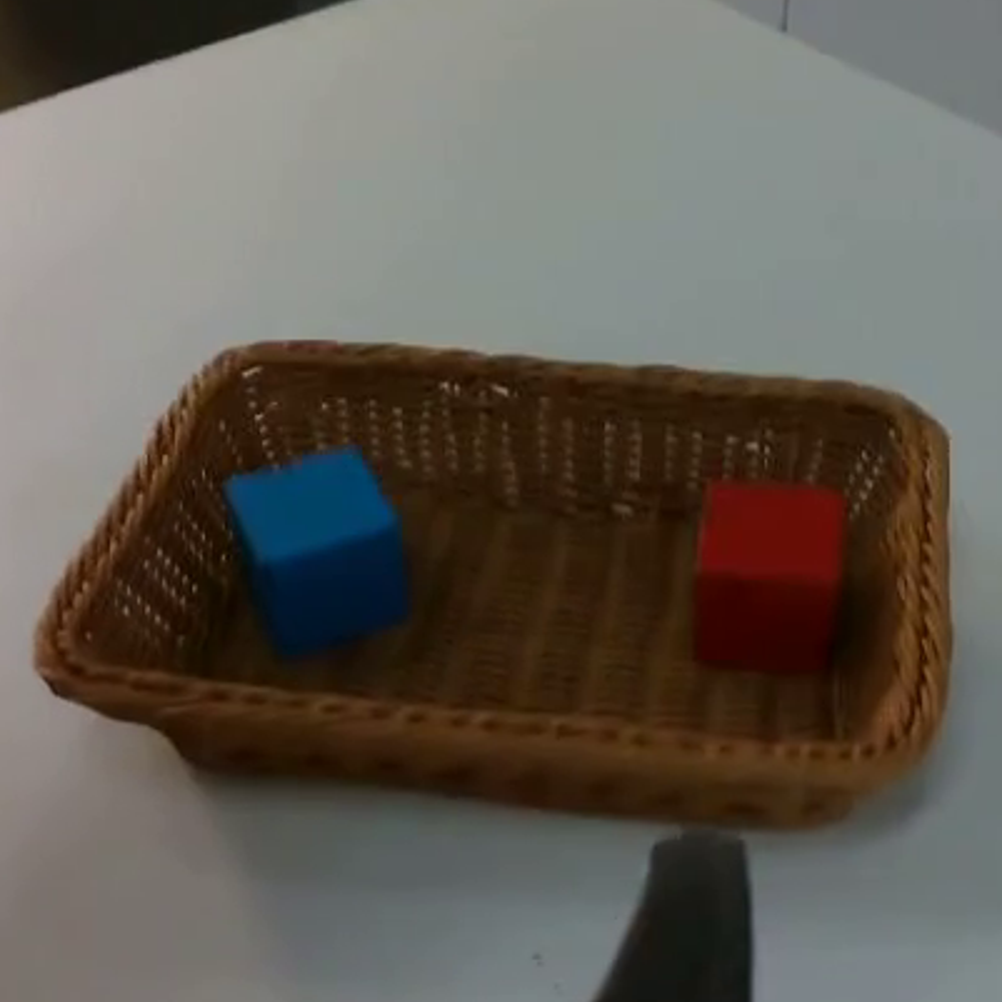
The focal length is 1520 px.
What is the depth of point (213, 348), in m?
0.71
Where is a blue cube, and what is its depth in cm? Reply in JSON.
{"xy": [316, 523], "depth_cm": 53.6}
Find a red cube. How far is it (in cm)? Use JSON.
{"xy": [770, 540], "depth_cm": 53.0}
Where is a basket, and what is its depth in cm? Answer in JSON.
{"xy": [538, 680], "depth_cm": 55.3}
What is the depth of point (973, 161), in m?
0.86
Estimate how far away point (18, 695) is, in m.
0.55
